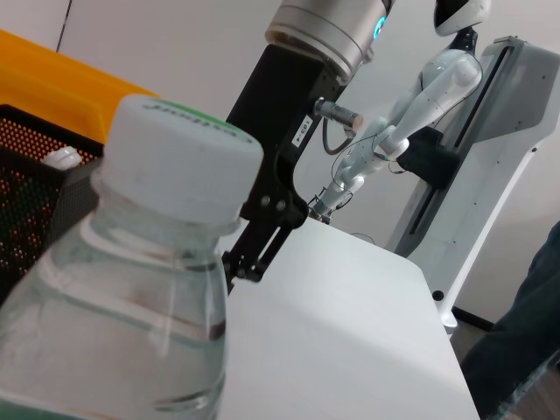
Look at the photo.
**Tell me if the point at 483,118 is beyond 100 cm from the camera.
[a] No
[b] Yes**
[b] Yes

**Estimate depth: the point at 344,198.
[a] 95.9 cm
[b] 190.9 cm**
[b] 190.9 cm

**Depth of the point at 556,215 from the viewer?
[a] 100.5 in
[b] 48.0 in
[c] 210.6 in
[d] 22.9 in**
[a] 100.5 in

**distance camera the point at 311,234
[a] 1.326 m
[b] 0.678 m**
[b] 0.678 m

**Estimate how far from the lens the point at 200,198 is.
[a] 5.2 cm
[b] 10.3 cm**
[b] 10.3 cm

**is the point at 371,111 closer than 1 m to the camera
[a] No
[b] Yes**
[a] No

